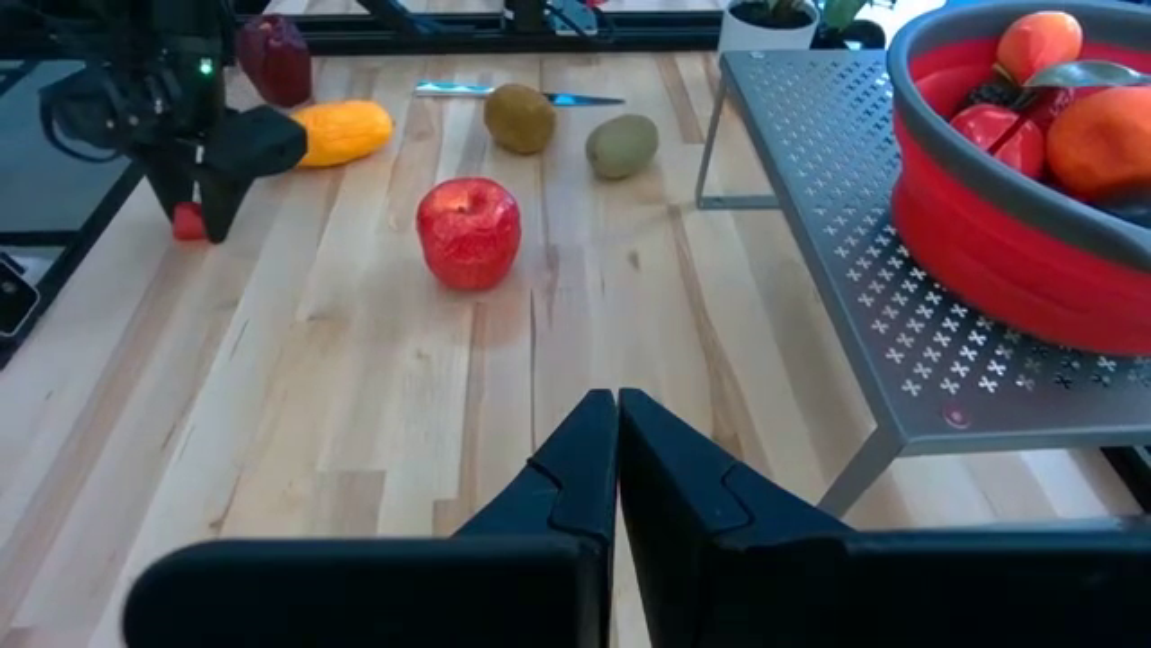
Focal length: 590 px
(1) Looking at the frame, which way is the grey perforated rack at pixel (x=973, y=389) from the red apple at pixel (x=470, y=209), up or down?
Solution: Down.
(2) I'm curious, is the kiwi at pixel (x=517, y=108) narrower than 0.1 m?
Solution: Yes.
(3) The knife at pixel (x=428, y=89) stays put; if you carried the grey perforated rack at pixel (x=973, y=389) there, would you move it right or left across the image?
Solution: Left.
